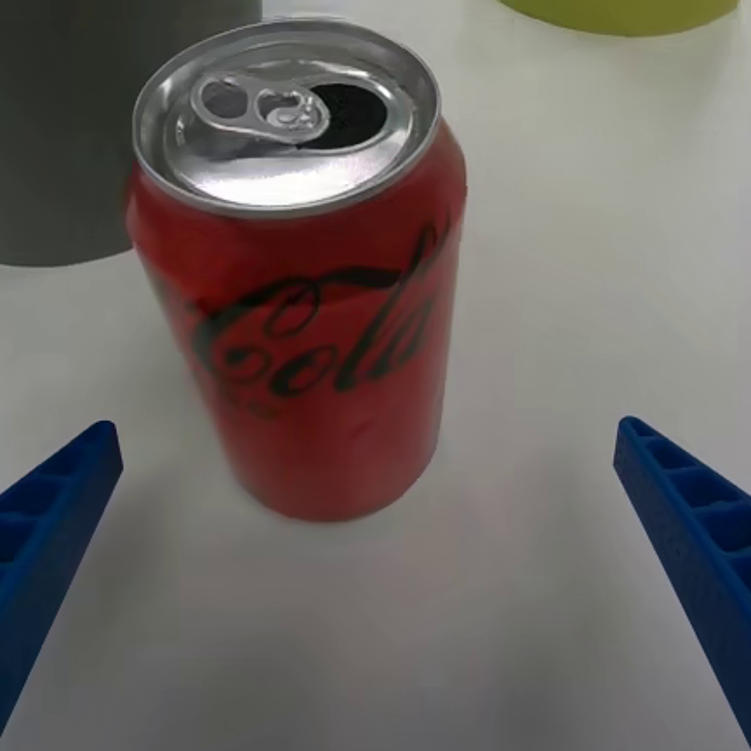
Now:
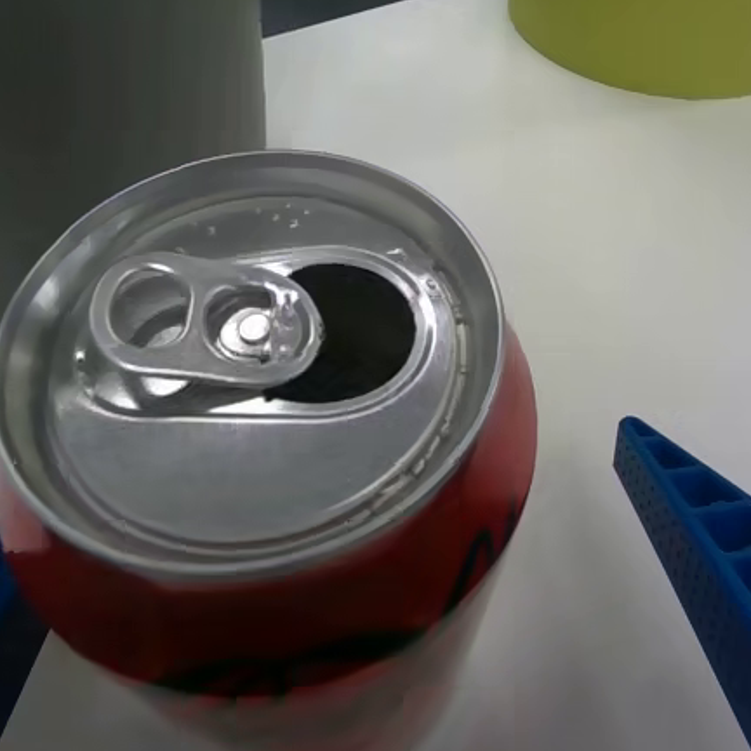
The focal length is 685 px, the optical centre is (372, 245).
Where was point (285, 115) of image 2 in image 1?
hidden
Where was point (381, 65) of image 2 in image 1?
[362, 12]
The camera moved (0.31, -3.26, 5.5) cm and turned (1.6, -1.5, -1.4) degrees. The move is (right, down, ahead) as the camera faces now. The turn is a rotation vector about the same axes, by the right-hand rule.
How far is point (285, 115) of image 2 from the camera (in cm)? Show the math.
In image 1: hidden, so can't triangulate
Depth ≈ 30.5 cm
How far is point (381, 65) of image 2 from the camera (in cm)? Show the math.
In image 1: (362, 12)
Lens distortion: small
Without the rotation = (362, 12) rotated by (-1.6, 1.5, 1.4) degrees = (385, 33)
Parallax in y = 33 − 65 = -32 px
Pixels from centre = 33 − 245 = -212 px
Depth = (focal length × move down − pixels from centre × move ahead) / parallax = (685 × (-3.26) − (-212) × 5.5) / (-32) = (-2233.1 − (-1166)) / (-32) = -1067.1 / (-32) = 33.3 cm
